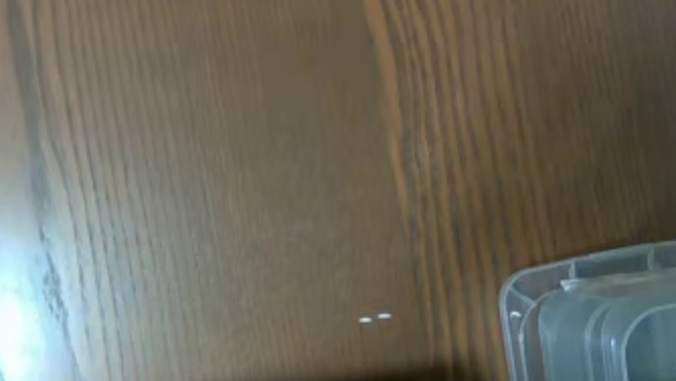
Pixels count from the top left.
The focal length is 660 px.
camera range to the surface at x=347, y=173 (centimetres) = 37
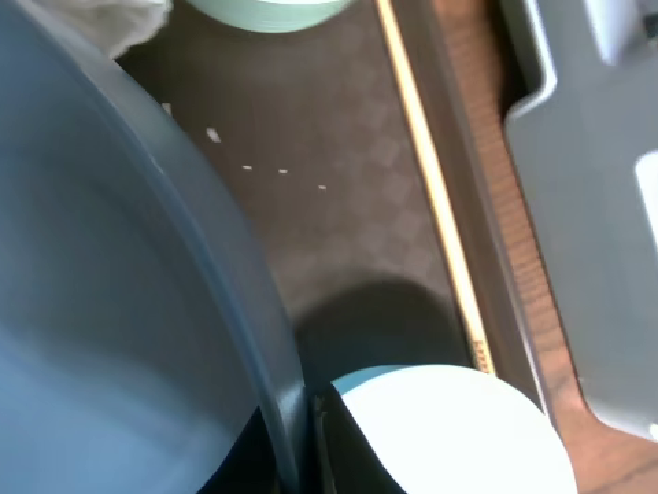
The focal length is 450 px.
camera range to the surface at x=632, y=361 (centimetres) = 20
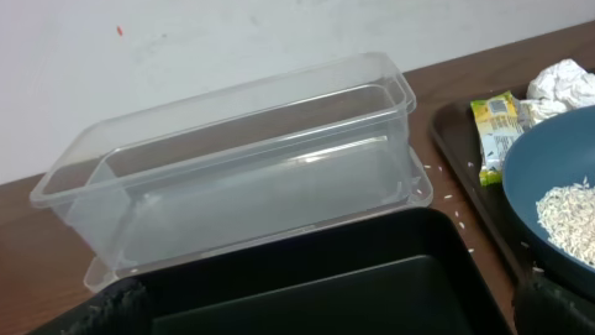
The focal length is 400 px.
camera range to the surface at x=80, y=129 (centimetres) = 64
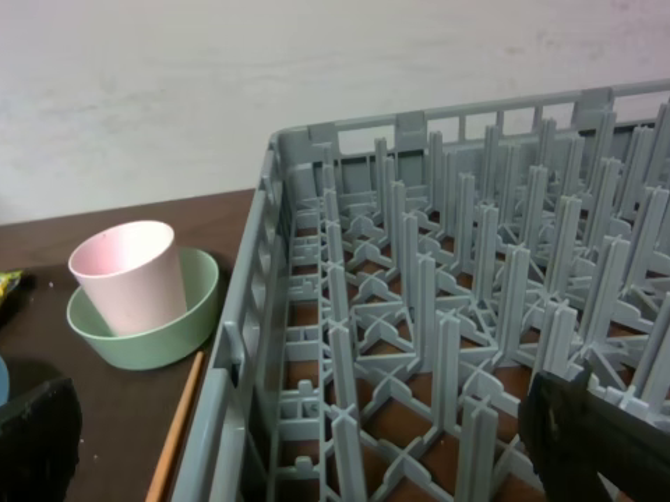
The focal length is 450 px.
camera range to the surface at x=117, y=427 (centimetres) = 29
